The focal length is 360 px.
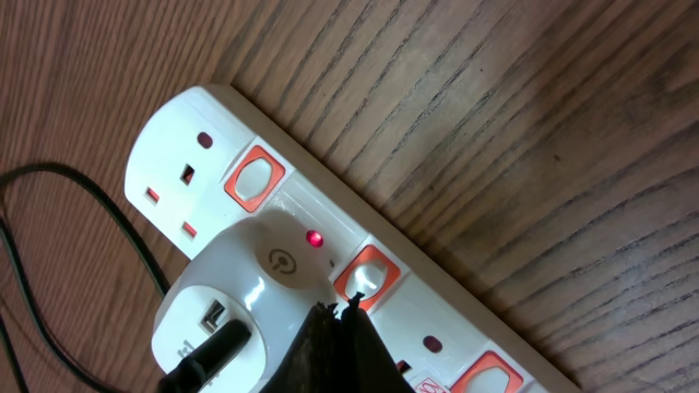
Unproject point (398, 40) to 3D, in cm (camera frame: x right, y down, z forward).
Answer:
(1.8, -5.2, 12.0)

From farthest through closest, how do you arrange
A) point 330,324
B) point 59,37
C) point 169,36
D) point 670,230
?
point 59,37
point 169,36
point 670,230
point 330,324

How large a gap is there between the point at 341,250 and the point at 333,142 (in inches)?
1.68

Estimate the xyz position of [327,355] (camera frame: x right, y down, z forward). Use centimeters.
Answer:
(-0.4, 3.0, 6.7)

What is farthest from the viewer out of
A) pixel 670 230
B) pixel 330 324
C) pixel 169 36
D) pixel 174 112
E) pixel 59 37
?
pixel 59 37

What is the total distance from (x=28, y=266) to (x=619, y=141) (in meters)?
0.358

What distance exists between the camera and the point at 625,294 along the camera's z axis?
11.8cm

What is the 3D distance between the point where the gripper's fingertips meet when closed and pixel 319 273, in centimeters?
2.3

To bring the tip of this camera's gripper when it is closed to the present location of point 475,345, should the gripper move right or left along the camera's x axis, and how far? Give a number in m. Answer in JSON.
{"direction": "right", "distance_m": 0.044}

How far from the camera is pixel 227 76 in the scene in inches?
5.84

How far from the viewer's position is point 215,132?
0.130 meters

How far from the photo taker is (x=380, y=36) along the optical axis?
0.121 m

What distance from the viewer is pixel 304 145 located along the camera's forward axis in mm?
145

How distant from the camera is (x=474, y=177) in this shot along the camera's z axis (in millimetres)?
124

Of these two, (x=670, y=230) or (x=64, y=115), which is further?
(x=64, y=115)

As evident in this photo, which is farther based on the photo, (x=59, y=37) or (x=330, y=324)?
(x=59, y=37)

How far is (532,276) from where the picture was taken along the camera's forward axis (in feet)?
0.416

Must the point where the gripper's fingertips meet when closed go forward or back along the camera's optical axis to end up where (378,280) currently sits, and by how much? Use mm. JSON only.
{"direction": "forward", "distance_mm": 29}

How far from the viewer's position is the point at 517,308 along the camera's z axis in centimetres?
13.2

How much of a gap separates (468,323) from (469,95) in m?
0.077

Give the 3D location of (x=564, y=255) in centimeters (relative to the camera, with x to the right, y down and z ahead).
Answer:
(7.5, 2.1, 12.1)

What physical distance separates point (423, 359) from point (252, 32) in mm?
138

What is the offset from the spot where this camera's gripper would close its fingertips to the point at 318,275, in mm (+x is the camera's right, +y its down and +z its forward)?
(-9, -9, 17)

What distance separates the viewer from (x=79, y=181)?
200 mm

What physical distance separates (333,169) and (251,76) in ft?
0.166

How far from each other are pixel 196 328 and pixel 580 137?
13.4cm

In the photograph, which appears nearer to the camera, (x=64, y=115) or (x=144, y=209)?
(x=144, y=209)
